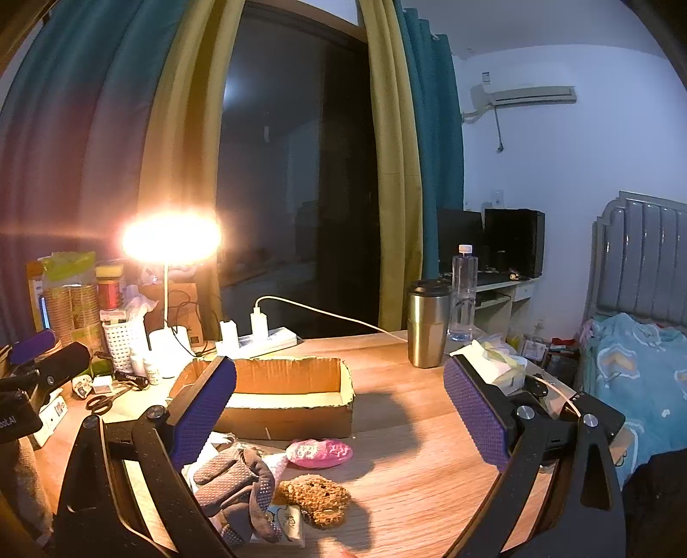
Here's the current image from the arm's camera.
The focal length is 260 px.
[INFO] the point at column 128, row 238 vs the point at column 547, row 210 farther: the point at column 547, row 210
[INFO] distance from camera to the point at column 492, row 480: 20 cm
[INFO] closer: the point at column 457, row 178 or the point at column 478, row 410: the point at column 478, row 410
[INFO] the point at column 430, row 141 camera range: 107 cm
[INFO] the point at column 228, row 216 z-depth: 88 cm
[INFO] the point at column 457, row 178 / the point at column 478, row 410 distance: 171 cm
